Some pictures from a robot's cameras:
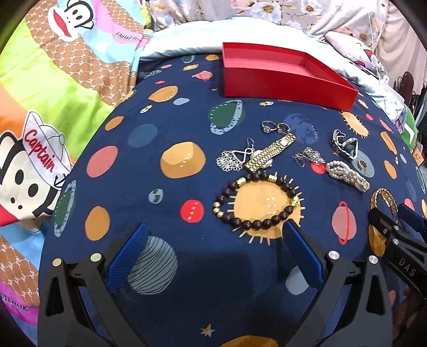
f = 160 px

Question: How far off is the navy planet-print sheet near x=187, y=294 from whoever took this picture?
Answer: I'd say 9.3 centimeters.

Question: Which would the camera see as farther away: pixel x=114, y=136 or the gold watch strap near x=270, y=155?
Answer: It would be pixel x=114, y=136.

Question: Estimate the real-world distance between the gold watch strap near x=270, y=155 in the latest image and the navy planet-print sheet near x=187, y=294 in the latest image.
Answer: Best guess: 14.4 centimeters.

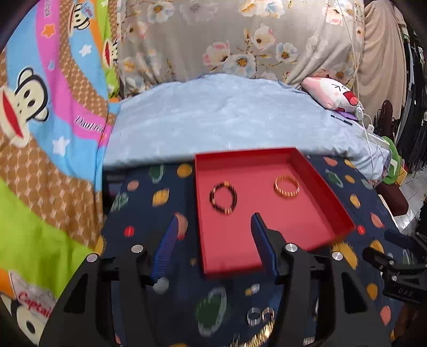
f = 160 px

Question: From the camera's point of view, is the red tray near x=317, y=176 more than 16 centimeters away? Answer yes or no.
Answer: Yes.

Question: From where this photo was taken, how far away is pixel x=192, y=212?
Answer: I'd estimate 28.5 centimeters.

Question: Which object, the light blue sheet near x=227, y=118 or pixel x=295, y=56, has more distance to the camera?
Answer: Pixel x=295, y=56 is farther.

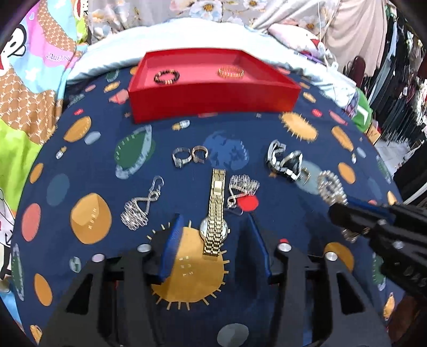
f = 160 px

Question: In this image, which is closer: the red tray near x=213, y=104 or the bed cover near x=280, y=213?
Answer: The bed cover is closer to the camera.

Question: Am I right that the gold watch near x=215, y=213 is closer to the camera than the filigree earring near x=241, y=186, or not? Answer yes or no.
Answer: Yes.

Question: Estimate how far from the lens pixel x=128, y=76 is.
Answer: The depth is 29.4 centimeters.

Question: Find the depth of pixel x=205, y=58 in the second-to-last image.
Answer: 86.4 centimeters.

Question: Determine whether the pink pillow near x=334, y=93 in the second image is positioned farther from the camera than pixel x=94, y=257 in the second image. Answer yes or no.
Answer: Yes.

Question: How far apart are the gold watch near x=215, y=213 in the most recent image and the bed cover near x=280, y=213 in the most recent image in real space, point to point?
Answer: I'd say 6.0 centimeters.

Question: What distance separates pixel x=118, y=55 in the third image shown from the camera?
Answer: 30.6 centimeters, roughly.

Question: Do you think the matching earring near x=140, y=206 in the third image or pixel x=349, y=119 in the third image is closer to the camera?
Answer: The matching earring near x=140, y=206 in the third image.

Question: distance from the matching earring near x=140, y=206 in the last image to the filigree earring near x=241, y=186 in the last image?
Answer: Roughly 9.4 centimeters in a straight line.

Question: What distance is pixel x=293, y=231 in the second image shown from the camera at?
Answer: It's about 24.6 centimeters away.

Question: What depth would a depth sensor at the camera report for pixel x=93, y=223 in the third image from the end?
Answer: 12.3 centimeters or so.

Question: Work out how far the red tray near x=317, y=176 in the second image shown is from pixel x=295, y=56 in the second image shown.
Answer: Around 103.0 centimeters, point to point.

